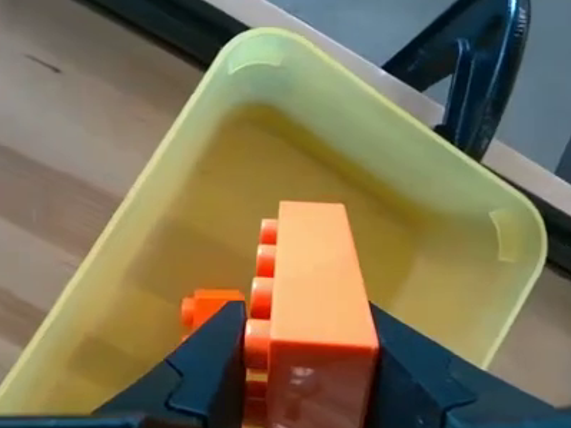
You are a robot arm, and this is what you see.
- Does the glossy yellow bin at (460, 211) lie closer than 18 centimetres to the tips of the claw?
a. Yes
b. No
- a
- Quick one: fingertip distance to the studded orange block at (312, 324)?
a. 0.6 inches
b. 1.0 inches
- b
